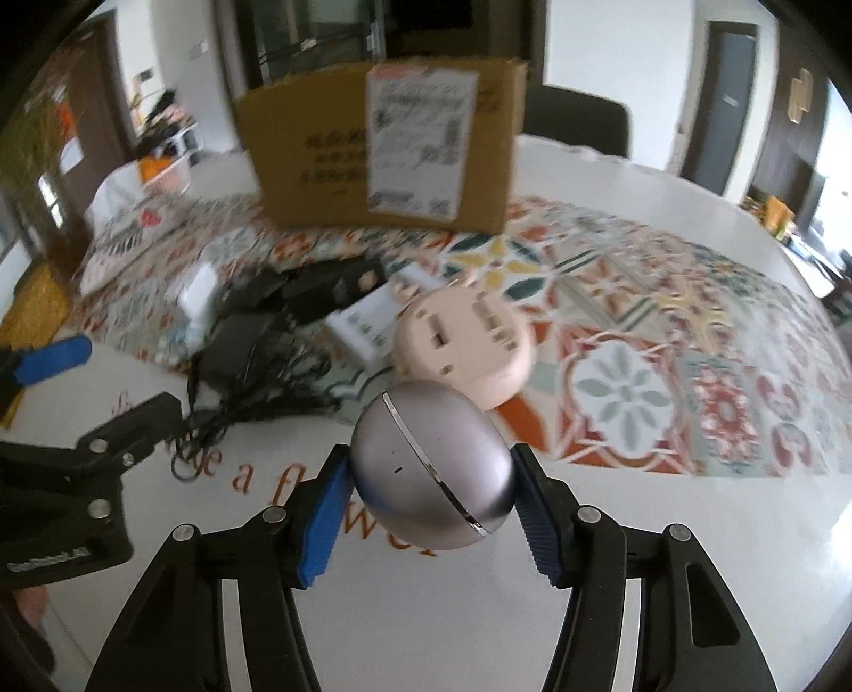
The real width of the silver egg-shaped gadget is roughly 5.0 cm.
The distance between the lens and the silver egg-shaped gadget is 9.5 cm.
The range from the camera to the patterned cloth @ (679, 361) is 18.7 cm.
